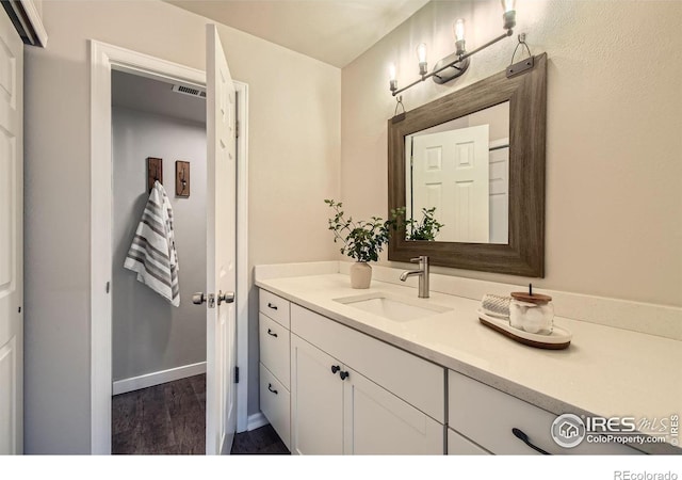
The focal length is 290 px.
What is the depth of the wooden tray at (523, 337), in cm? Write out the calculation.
Edge pixels: (479, 321), (571, 339)
True span ≈ 23.5 cm
Apparent span = √((571 - 479)² + (339 - 321)²) = 94 px
Depth = focal length · true span / apparent span = 290 · 23.5 / 94 = 72.5 cm
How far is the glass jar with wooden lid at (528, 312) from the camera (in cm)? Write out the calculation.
Edge pixels: (531, 283), (531, 333)
True span ≈ 12.7 cm
Apparent span = 333 - 283 = 50 px
Depth = focal length · true span / apparent span = 290 · 12.7 / 50 = 73.7 cm
